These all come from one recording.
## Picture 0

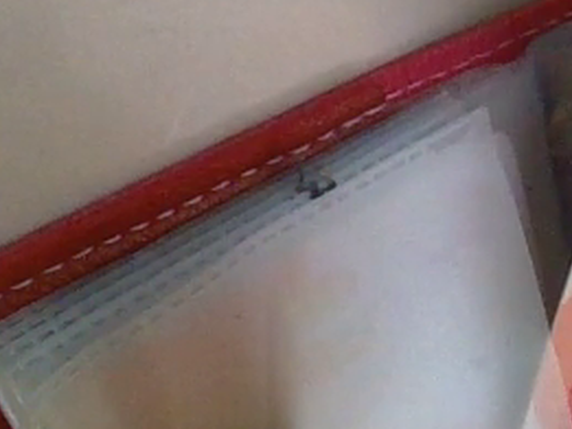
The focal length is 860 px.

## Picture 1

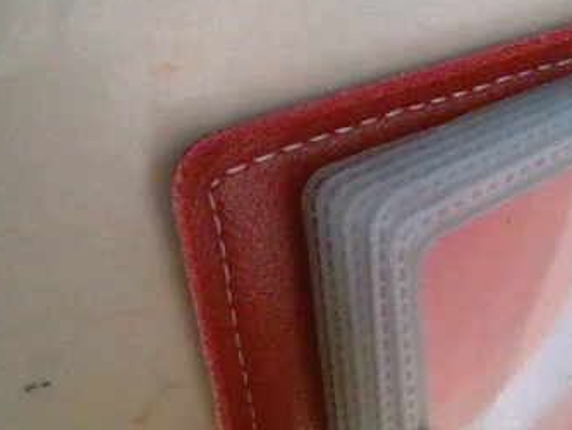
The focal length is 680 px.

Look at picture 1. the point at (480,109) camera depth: 7.7 cm
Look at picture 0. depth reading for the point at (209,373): 8.3 cm
